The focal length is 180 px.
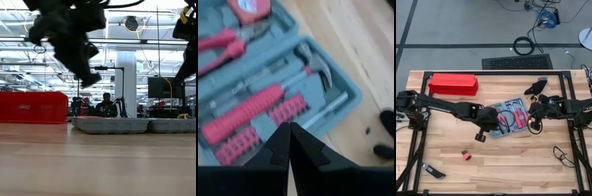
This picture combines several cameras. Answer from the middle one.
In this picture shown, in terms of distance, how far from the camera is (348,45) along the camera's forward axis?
0.30 meters

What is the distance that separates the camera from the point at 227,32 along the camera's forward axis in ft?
0.77

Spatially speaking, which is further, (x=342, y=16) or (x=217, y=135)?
(x=342, y=16)

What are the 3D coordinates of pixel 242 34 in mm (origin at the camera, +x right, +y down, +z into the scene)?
(-76, -90, 243)

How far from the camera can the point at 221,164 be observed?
0.17m

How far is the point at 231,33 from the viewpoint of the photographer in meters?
0.23

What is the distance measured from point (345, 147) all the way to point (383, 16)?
265 millimetres

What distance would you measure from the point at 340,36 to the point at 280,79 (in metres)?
0.14

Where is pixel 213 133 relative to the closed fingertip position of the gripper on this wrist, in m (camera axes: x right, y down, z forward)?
(-0.081, 0.018, 0.066)

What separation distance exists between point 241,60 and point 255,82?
35mm

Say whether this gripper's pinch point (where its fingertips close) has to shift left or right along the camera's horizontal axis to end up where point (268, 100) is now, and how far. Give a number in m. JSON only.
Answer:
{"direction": "left", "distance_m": 0.028}

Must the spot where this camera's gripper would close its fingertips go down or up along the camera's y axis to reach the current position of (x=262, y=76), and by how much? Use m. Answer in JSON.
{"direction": "up", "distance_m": 0.047}

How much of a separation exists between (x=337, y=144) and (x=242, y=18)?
8.54 inches

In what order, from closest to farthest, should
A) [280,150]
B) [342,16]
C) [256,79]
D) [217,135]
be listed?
[280,150] < [217,135] < [256,79] < [342,16]

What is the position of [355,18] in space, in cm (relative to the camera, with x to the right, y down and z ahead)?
(10.3, -14.2, 33.1)

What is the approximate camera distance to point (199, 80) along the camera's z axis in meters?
0.20

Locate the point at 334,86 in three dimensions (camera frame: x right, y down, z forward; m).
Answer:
(0.053, -0.016, 0.263)

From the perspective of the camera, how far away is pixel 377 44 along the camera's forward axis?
320mm

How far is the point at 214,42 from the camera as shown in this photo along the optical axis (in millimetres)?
226

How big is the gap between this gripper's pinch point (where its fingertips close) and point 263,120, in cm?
9.7

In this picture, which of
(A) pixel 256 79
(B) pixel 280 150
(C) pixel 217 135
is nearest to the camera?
(B) pixel 280 150

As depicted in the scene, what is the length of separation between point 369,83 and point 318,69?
0.09m

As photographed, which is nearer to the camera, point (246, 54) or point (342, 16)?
point (246, 54)

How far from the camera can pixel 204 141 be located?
18.2 cm

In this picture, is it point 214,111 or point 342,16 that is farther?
point 342,16

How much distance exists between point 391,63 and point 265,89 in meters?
0.22

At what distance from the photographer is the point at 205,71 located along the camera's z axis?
0.21m
